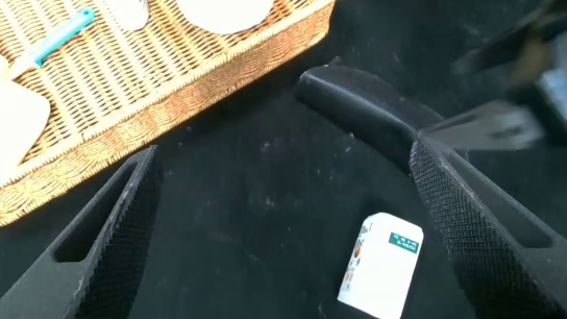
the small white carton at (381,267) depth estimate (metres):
0.269
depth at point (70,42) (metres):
0.332
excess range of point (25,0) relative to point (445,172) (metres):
0.238
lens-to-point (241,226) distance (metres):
0.307
